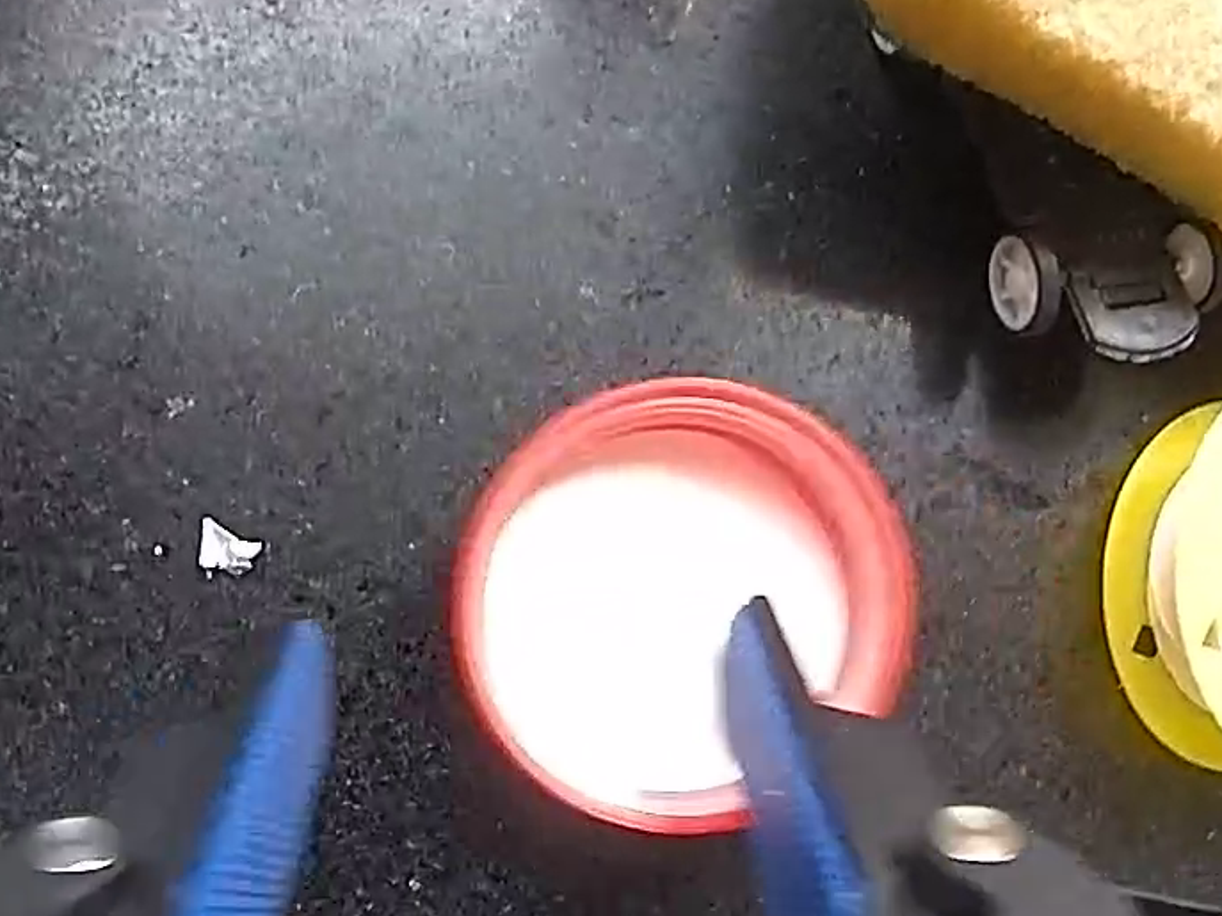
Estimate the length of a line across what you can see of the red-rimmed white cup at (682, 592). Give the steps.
Real span ≈ 5.0 cm
Edge pixels: (490, 737), (864, 457)
Span in pixels = √((864 − 490)² + (737 − 457)²) = 467 px
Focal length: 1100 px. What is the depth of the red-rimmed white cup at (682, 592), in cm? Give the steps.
Depth = focal length × real span ÷ span in pixels = 1100 × 5.0 ÷ 467 = 11.8 cm
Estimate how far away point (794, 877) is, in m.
0.080
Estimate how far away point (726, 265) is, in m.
0.138
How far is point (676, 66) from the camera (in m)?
0.146
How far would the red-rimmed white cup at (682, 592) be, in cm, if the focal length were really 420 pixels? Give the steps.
Depth = focal length × real span ÷ span in pixels = 420 × 5.0 ÷ 467 = 4.5 cm
